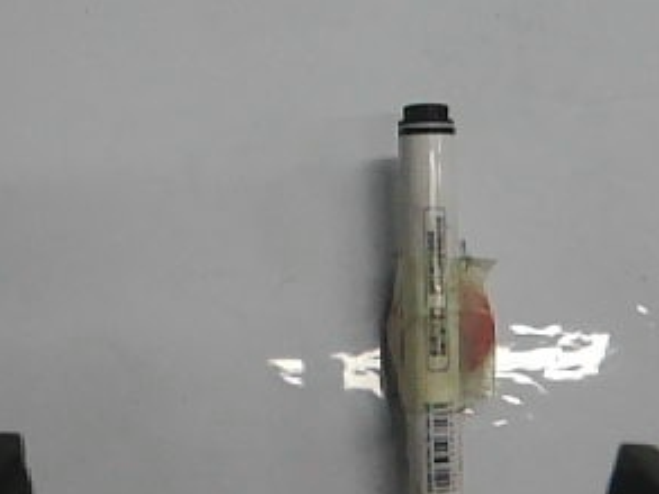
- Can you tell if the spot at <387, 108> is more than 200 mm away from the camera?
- yes
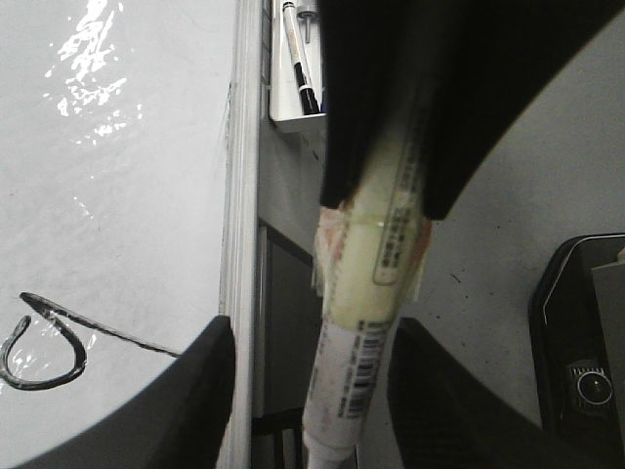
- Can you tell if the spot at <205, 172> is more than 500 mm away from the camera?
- no
